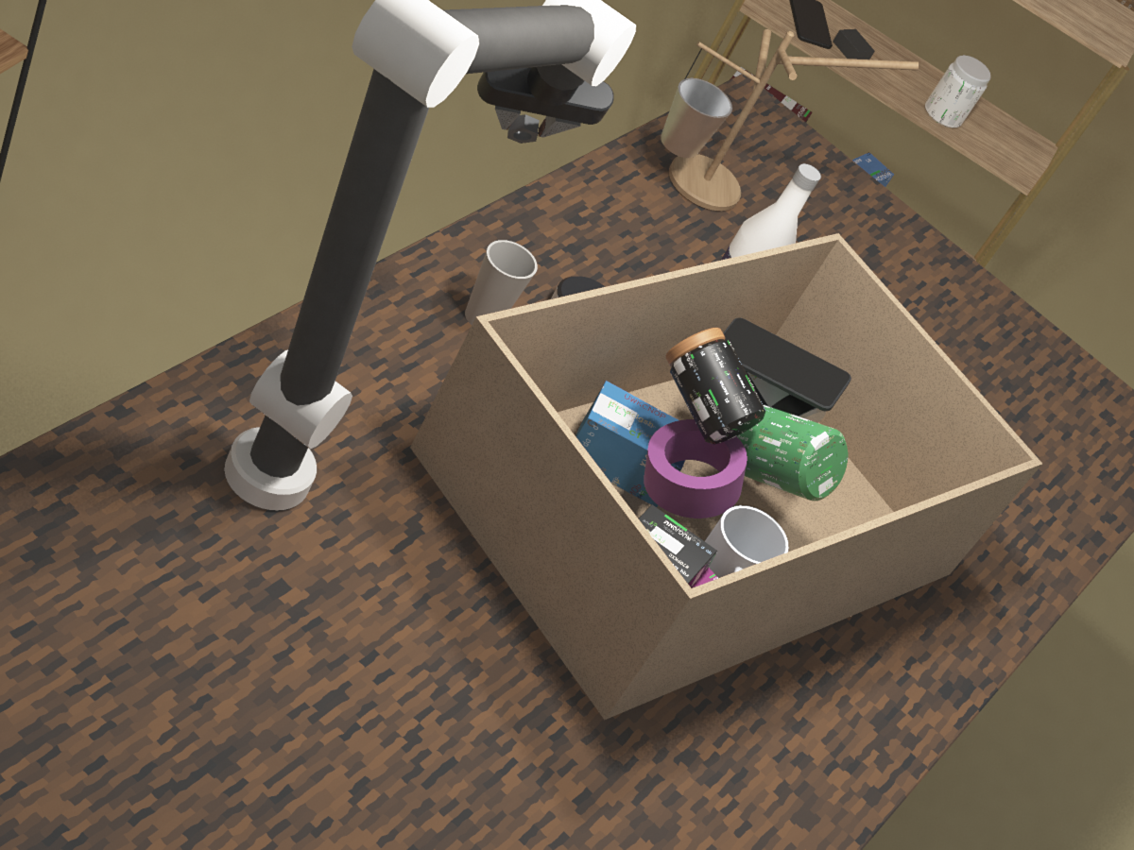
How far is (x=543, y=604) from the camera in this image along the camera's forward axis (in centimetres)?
215.0

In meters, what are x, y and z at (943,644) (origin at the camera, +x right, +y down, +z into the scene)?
(0.460, 0.268, 2.402)

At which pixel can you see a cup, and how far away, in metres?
(695, 116), 2.701 metres

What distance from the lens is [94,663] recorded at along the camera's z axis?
1.911 metres

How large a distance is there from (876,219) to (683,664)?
42.71 inches

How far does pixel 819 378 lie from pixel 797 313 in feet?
0.809

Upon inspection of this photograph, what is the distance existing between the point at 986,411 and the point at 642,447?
0.428m

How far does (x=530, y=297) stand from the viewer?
2.540 m

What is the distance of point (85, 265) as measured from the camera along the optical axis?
10.756 ft

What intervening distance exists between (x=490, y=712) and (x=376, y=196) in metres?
0.589

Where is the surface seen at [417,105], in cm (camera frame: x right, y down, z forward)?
(-12.8, -27.4, 168.6)

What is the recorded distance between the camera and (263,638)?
2.010 m

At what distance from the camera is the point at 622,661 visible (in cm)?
207.0

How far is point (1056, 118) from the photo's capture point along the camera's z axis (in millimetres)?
4946

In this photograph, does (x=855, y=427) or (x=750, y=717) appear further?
(x=855, y=427)

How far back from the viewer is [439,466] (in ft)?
7.346

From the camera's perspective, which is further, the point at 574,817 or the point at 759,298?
the point at 759,298

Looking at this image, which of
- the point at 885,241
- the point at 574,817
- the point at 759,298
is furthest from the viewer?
the point at 885,241
